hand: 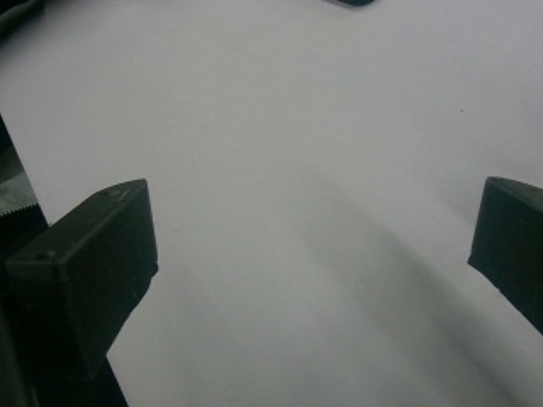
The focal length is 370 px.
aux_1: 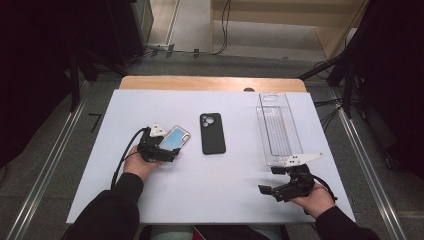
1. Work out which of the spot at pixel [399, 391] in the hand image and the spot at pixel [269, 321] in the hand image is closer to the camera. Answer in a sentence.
Between the spot at pixel [399, 391] in the hand image and the spot at pixel [269, 321] in the hand image, the one that comes first in depth is the spot at pixel [399, 391] in the hand image.
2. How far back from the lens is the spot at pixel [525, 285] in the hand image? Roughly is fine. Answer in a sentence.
As far as I can tell, the spot at pixel [525, 285] in the hand image is 8 cm from the camera.
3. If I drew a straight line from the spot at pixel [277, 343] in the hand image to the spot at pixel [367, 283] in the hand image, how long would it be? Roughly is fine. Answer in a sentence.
distance from the spot at pixel [277, 343] in the hand image to the spot at pixel [367, 283] in the hand image is roughly 4 cm
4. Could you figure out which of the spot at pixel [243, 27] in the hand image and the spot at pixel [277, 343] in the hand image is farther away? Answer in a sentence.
Of the spot at pixel [243, 27] in the hand image and the spot at pixel [277, 343] in the hand image, the one with the larger depth is the spot at pixel [243, 27] in the hand image.
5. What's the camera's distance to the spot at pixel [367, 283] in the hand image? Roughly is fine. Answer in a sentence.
The camera sees the spot at pixel [367, 283] in the hand image at a depth of 14 cm.
